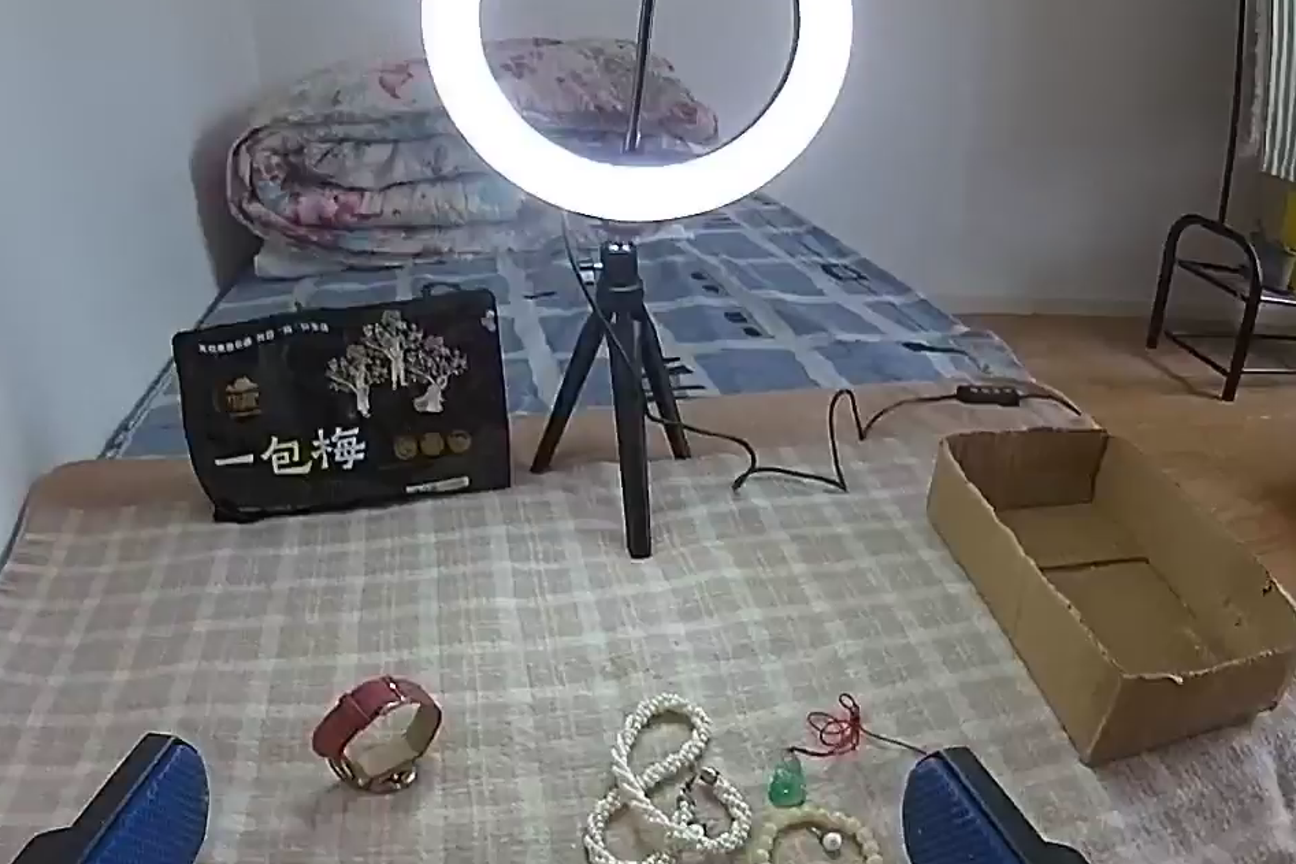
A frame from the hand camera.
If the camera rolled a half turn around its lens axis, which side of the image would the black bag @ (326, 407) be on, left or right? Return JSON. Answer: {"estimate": "right"}
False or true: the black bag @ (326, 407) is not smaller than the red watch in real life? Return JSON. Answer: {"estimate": "true"}
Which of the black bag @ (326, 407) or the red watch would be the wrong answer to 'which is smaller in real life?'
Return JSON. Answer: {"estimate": "the black bag"}
